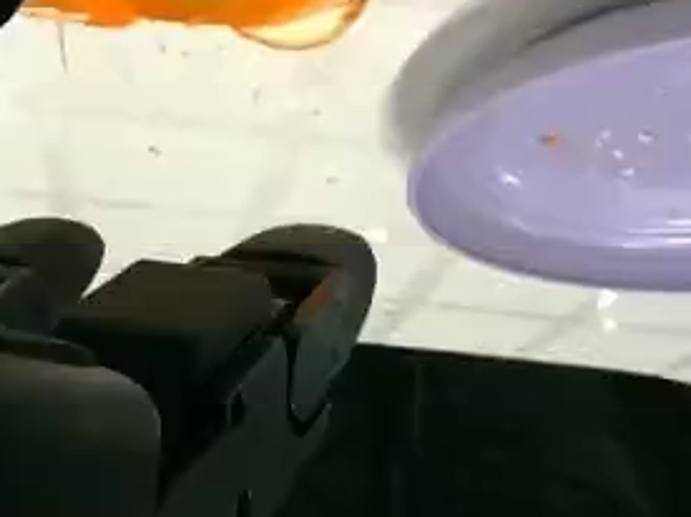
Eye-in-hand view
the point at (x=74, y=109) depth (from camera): 33.3 cm
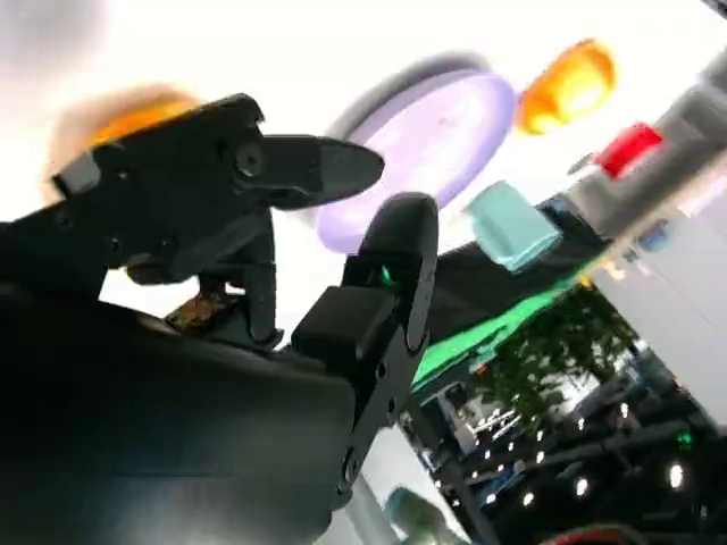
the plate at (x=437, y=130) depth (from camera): 36.2 cm
